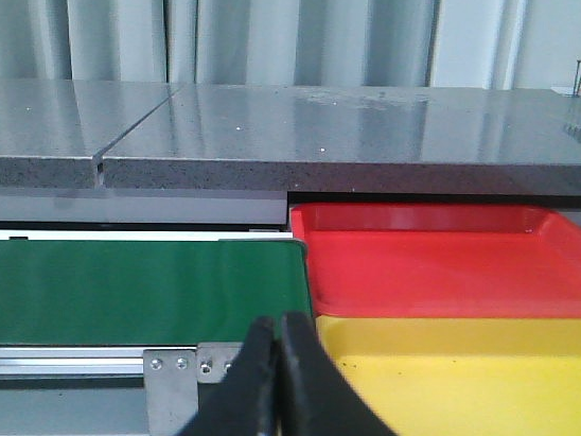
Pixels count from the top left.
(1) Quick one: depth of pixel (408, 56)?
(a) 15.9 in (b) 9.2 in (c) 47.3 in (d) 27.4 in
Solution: c
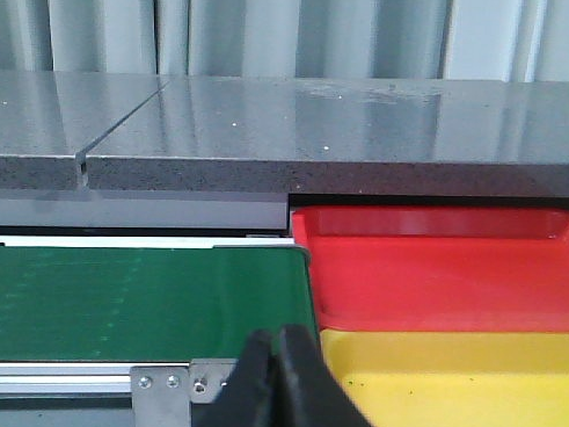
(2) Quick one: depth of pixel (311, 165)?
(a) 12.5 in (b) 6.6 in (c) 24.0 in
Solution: c
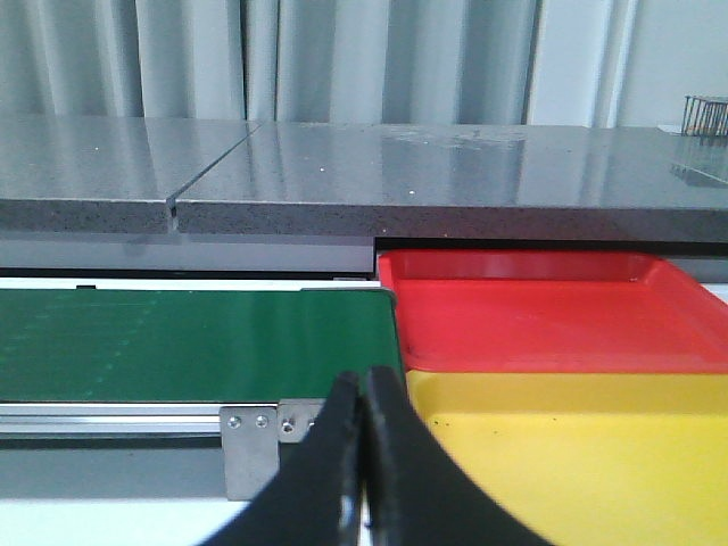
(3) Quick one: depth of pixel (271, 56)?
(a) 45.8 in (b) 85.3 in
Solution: a
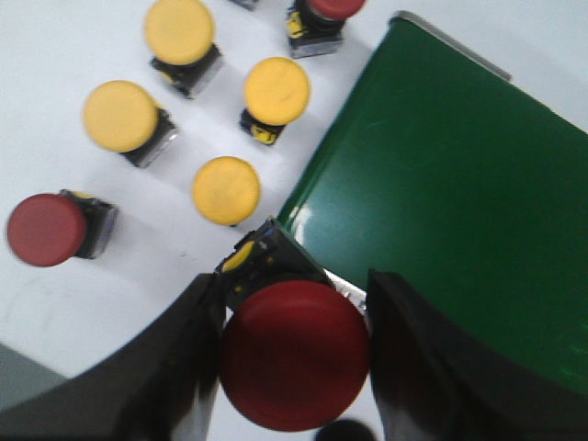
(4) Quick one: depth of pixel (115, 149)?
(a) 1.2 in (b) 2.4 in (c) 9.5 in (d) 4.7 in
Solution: c
